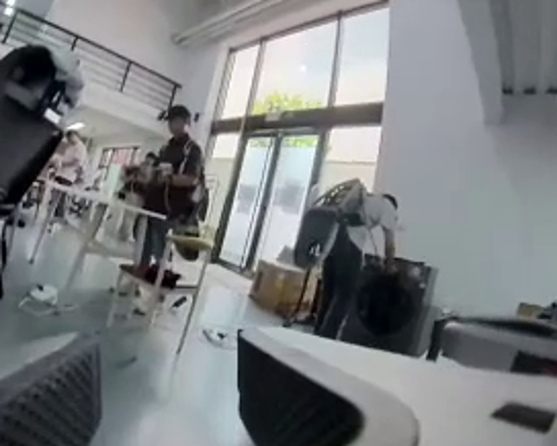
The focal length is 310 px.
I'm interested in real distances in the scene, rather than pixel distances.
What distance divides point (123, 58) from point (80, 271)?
4826 millimetres

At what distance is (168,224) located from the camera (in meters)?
2.07

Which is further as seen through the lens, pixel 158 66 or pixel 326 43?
pixel 158 66

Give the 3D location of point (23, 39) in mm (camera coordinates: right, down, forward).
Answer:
(-4201, -3212, 3475)

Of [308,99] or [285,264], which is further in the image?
[308,99]

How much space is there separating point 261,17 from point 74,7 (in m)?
3.61

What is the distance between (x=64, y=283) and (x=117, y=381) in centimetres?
129.8

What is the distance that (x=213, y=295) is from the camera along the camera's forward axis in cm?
330.3

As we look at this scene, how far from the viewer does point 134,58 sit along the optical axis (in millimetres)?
5327

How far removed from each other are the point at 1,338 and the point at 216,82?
19.647 ft

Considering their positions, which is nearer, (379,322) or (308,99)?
(379,322)

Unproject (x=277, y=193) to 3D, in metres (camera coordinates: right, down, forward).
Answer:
(-0.006, -0.471, 5.022)

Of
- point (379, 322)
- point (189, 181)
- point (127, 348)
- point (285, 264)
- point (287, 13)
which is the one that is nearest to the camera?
point (127, 348)

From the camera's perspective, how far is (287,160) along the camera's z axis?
196.73 inches

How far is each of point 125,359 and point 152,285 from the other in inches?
16.50

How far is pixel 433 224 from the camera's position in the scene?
3.26 meters

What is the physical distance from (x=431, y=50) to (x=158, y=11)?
5.34 meters

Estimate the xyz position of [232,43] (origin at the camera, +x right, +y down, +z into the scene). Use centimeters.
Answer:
(-76.8, -372.0, 577.1)

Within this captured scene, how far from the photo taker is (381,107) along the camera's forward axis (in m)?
4.07

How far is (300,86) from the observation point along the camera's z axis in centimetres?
498.6

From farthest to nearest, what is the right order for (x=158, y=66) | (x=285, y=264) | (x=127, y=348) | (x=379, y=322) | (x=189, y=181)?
(x=158, y=66), (x=285, y=264), (x=379, y=322), (x=189, y=181), (x=127, y=348)

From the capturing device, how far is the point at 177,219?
6.905ft

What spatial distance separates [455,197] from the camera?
124.56 inches
